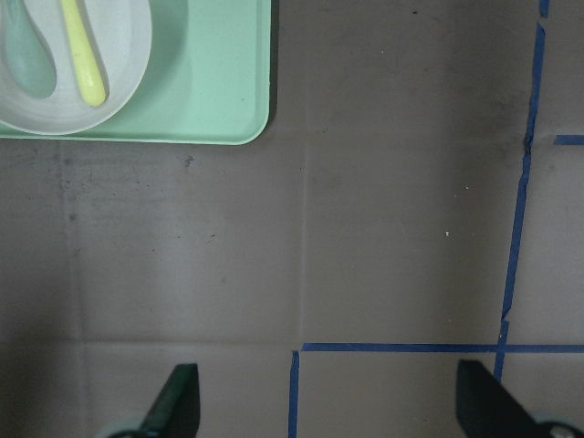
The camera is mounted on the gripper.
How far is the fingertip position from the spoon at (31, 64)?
Right now, the spoon at (31, 64) is 42.4 centimeters from the gripper tips.
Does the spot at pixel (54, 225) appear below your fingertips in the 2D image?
No.
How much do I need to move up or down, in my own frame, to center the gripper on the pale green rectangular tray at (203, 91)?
To line the gripper up with the pale green rectangular tray in its own frame, it must move 15.8 centimeters up.
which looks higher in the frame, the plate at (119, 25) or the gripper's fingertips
The plate at (119, 25) is higher in the frame.
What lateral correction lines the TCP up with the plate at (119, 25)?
I need to move sideways to line up with the plate at (119, 25), and the move is 18.3 centimeters to the left.
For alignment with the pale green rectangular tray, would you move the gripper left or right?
The pale green rectangular tray lies to the gripper's left.
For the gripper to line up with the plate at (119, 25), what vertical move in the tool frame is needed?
Viewed through the wrist-mounted camera, the plate at (119, 25) is displaced vertically from the gripper's boresight by 21.9 centimeters up.
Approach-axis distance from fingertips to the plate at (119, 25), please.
The along-axis distance from the fingertips to the plate at (119, 25) works out to 26.8 centimeters.
